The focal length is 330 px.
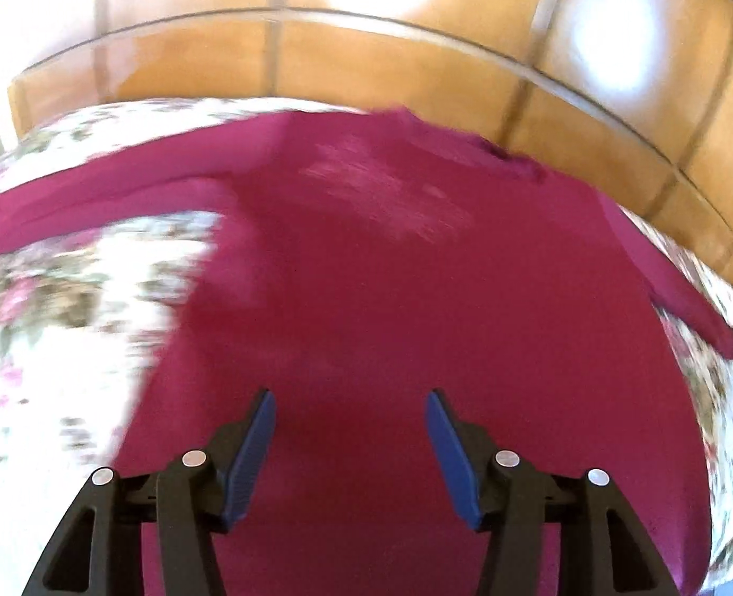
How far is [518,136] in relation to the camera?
448 millimetres

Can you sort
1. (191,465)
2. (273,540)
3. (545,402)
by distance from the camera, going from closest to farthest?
(191,465)
(273,540)
(545,402)

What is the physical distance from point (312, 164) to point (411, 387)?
19.8cm

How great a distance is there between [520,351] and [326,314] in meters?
0.115

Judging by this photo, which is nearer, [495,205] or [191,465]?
[191,465]

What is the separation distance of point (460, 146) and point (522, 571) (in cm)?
36.5

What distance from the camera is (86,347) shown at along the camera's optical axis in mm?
129

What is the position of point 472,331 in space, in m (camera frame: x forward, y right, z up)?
(0.181, 0.061, -0.019)

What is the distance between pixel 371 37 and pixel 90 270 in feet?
1.526

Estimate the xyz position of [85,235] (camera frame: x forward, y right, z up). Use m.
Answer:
(0.181, -0.216, 0.052)

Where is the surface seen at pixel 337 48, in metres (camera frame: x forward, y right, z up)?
(0.389, -0.039, 0.381)

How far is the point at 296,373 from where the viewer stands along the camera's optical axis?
0.476 feet

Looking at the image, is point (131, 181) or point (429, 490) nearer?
point (429, 490)

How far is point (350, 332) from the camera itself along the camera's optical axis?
0.537ft

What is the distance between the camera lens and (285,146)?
10.58 inches

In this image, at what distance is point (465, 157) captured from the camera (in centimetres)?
31.2

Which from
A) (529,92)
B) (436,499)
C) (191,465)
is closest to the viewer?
(191,465)

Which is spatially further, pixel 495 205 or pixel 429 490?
pixel 495 205

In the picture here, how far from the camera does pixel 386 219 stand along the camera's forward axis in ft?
0.751

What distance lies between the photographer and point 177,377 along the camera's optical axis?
13.2 centimetres

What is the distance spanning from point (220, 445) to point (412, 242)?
0.178 m

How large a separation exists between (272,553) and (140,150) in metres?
0.326

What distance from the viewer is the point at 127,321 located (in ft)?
0.484
